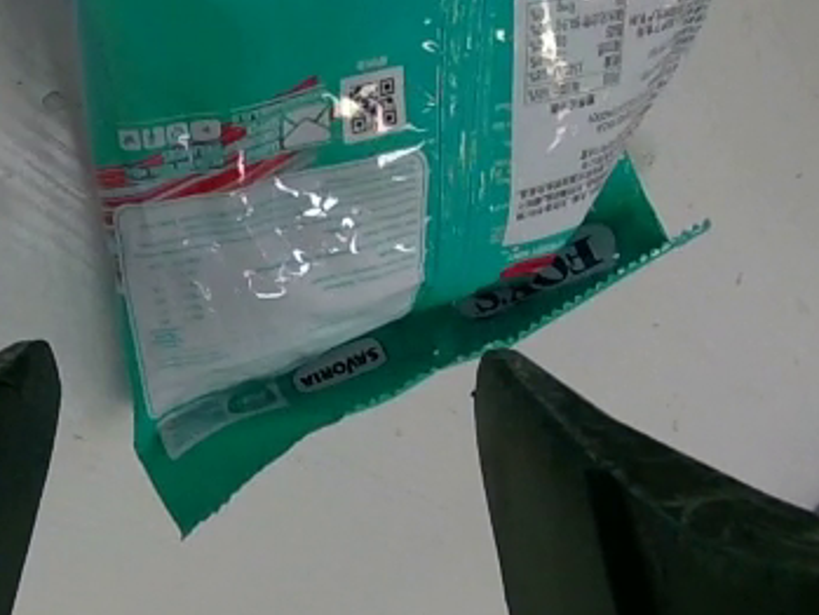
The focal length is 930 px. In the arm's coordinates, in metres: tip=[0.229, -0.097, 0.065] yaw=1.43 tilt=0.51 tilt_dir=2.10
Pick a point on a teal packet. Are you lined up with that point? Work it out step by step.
Teal packet: at (371, 90)
Where the gripper would land: (209, 283)
Offset right in the picture ≈ 0.031 m
Offset up in the picture ≈ 0.034 m
Picture right, in the arm's axes = (cos(yaw), sin(yaw)) = (cos(1.43), sin(1.43)) = (0.140, 0.990)
Picture up, in the arm's axes = (-sin(yaw), cos(yaw)) = (-0.990, 0.140)
Move = offset right × picture right + offset up × picture up = 0.031 × (0.140, 0.990) + 0.034 × (-0.990, 0.140) = (-0.029, 0.035) m
Goal = tip + move = (0.229, -0.097) + (-0.029, 0.035) = (0.200, -0.062) m
Distance to move = √((-0.029)² + 0.035²) = 0.045 m
Lined up (within 0.02 m)? 0.045 ≥ 0.02, so no
